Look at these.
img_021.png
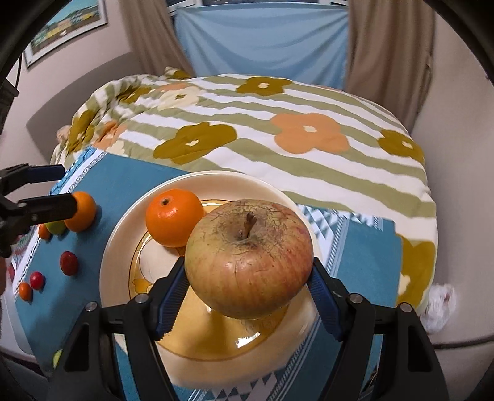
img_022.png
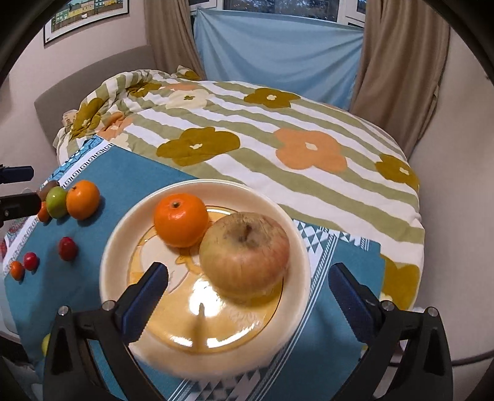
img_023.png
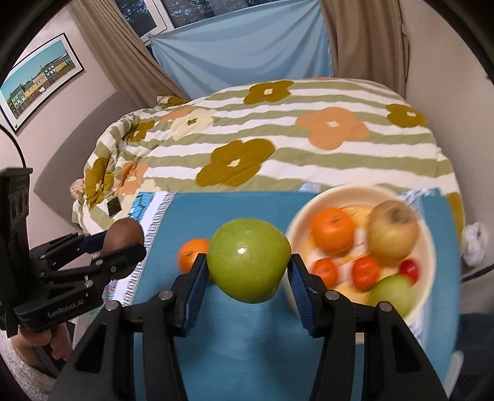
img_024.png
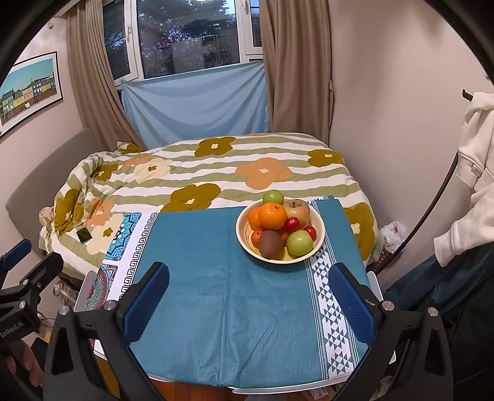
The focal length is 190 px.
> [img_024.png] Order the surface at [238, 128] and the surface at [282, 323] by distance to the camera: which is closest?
surface at [282, 323]
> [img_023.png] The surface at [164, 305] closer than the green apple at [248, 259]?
Yep
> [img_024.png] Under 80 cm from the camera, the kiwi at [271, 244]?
Yep
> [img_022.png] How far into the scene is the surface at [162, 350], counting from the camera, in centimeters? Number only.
11.5
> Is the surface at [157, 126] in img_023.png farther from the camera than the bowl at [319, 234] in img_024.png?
Yep
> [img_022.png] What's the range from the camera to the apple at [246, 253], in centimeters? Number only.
12.4
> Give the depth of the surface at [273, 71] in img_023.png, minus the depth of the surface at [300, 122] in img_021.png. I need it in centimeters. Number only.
49.1
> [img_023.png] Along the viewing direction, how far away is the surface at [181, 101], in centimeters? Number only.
131.4
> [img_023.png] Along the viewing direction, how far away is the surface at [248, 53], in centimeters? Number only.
100.0
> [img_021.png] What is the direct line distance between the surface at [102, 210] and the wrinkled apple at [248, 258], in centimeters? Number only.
26.2
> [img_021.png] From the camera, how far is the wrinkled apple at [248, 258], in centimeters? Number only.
7.8
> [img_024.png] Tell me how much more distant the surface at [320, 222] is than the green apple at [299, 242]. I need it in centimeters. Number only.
5.7
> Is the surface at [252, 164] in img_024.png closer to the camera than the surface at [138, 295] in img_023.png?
Nope
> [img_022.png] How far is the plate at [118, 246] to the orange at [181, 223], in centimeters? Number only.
8.0
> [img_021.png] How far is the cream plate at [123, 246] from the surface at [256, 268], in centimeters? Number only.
15.8
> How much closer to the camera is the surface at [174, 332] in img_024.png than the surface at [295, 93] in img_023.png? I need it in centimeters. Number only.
51.8
